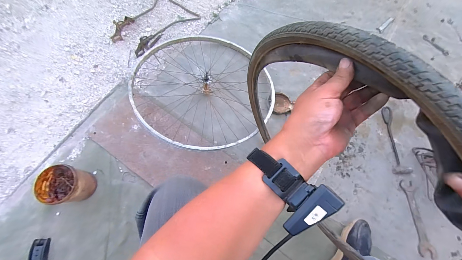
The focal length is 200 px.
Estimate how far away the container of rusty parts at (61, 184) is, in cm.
70.2
